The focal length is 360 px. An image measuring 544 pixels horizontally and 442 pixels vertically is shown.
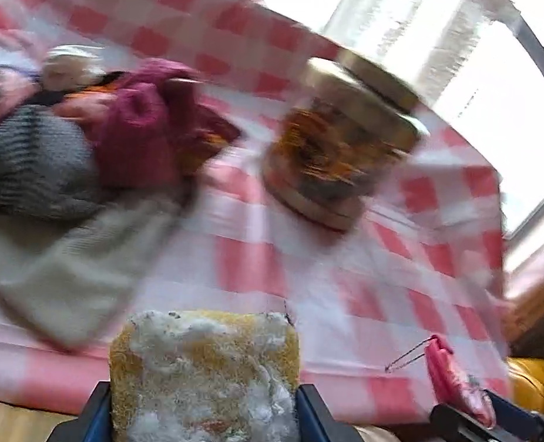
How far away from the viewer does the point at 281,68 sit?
608mm

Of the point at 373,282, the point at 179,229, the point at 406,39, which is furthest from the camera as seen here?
the point at 406,39

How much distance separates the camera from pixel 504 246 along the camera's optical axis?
1.507ft

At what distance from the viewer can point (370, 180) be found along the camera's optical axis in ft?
1.11

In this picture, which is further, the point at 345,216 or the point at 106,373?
the point at 345,216

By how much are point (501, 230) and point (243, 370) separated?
0.51 metres

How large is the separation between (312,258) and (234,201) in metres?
0.08

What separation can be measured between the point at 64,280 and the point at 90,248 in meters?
0.03

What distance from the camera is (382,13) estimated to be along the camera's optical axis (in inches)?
26.69

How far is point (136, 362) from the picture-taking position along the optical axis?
0.296 feet

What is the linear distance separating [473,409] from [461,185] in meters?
0.42

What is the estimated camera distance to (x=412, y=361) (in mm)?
287

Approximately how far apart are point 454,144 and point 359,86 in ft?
1.12

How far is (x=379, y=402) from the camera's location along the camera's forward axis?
9.09 inches

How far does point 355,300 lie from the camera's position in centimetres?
30.4

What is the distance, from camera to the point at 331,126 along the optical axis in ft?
1.04

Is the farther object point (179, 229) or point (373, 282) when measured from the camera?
point (373, 282)

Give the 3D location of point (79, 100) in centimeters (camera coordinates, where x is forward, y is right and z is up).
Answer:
(24.2, -14.2, 10.1)

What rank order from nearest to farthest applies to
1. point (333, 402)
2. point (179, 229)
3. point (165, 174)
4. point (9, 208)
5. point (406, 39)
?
point (9, 208), point (333, 402), point (165, 174), point (179, 229), point (406, 39)

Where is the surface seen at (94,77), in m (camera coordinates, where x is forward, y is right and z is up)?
(0.284, -0.151, 0.139)

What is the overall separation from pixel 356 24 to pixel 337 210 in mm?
536

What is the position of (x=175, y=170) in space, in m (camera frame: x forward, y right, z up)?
(0.241, -0.065, 0.036)

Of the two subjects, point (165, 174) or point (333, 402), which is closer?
point (333, 402)
